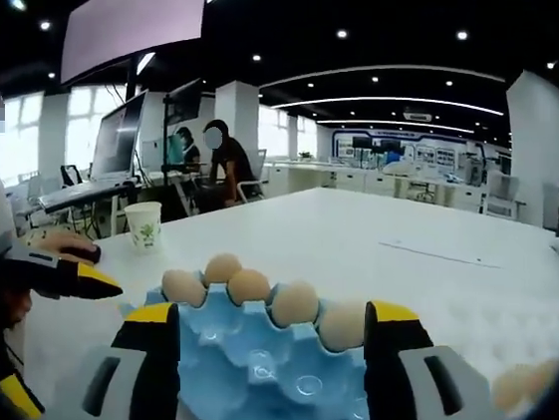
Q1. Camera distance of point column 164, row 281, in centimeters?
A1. 17.5 centimeters or so.

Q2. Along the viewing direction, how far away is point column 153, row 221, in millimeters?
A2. Approximately 315 millimeters.

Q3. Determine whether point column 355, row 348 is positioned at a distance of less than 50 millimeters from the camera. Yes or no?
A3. no

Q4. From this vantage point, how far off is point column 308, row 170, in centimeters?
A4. 344.8 centimeters from the camera.

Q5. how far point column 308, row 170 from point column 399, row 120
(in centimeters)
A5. Close to 397.7 centimeters.

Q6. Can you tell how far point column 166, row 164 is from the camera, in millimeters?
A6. 1526 millimeters, roughly.

